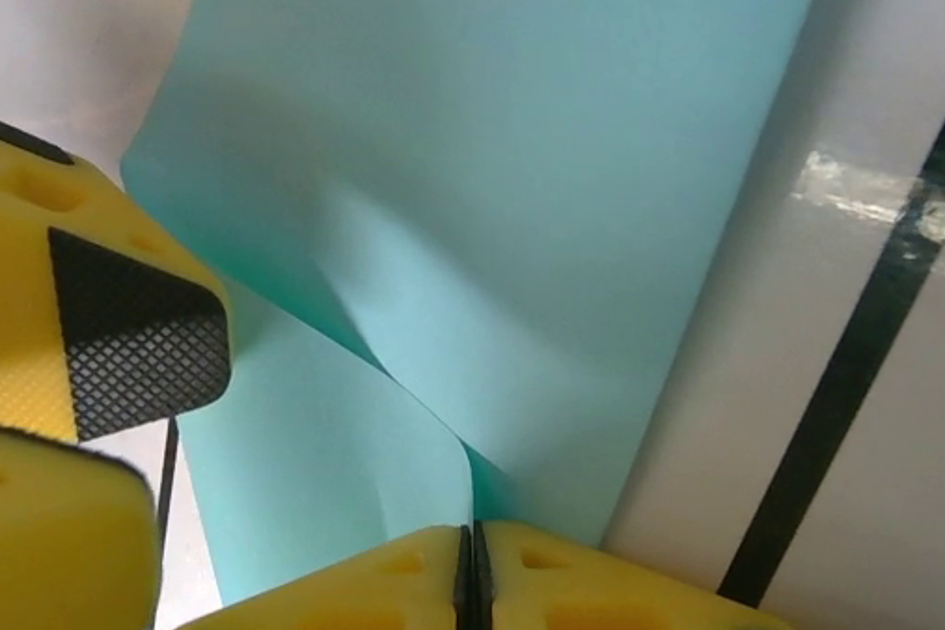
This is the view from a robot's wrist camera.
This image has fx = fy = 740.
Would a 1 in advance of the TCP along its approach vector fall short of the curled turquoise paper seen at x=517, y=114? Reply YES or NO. NO
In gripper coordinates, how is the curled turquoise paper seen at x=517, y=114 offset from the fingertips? right by 0.2 in; up by 2.1 in; forward by 0.6 in
